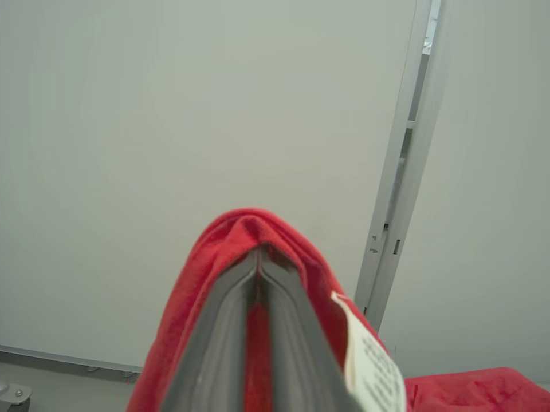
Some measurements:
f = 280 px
- What is the depth value of the spot at <480, 309>, in cm?
- 70.8 centimetres.
- Say whether the spot at <466, 284> is located less than 170 centimetres from the camera that shot this.
- Yes.
- Say the depth of the spot at <121, 309>. Give it in cm.
- 65.8 centimetres.
- I'm checking: the spot at <360, 155> further than 30 centimetres from the camera?
- Yes.
